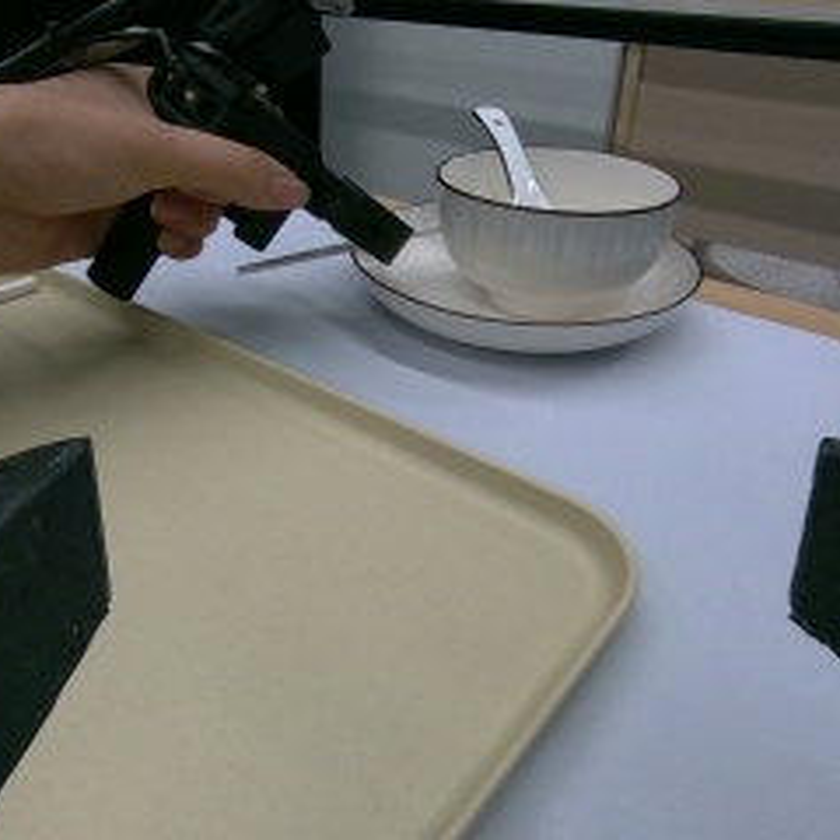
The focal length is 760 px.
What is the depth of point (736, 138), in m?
1.27
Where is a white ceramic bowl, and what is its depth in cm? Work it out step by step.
Pixel: (554, 260)
Endpoints: (442, 232), (666, 232)
Size in the image = 666 - 442 = 224 px
Physical size ≈ 10.0 cm
Depth = focal length · physical size / size in the image = 760 · 10.0 / 224 = 33.9 cm
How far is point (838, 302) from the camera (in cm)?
167.3
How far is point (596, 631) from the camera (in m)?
0.20
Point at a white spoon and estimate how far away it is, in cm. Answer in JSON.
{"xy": [488, 113], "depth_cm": 40.9}
